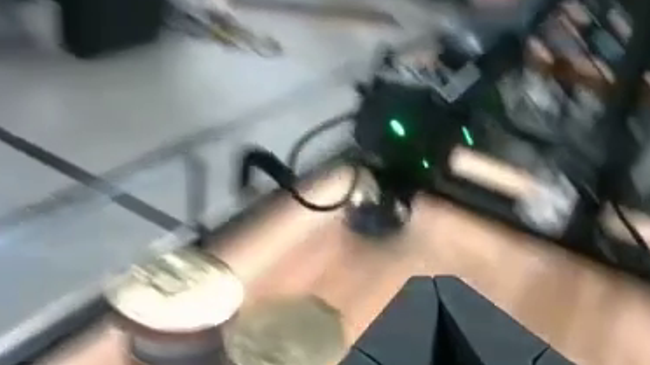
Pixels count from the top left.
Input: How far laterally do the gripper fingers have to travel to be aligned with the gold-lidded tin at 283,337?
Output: Left 8.1 cm.
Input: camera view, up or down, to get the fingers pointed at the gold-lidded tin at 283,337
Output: Down.
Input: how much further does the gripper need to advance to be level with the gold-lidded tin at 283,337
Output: 23.6 cm.
